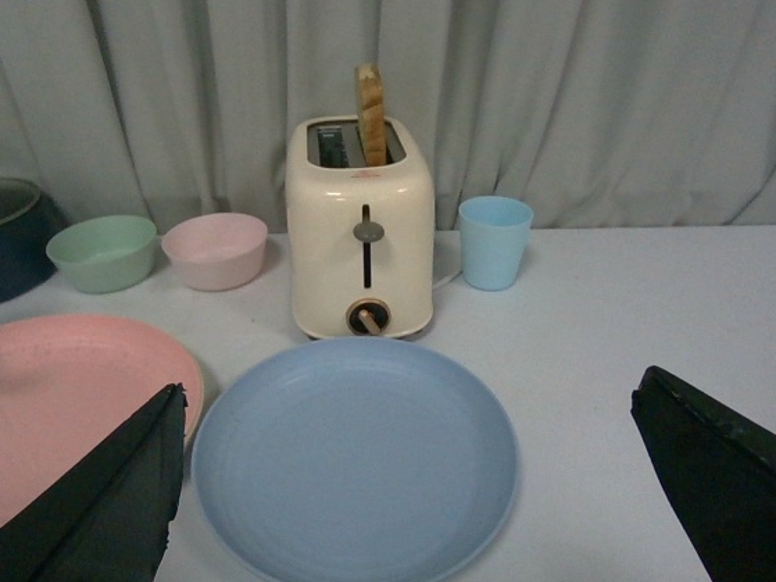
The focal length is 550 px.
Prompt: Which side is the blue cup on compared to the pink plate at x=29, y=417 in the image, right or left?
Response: right

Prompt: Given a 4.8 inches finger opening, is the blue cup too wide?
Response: no

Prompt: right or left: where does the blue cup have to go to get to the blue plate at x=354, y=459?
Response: left

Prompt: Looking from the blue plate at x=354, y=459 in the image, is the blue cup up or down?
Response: up

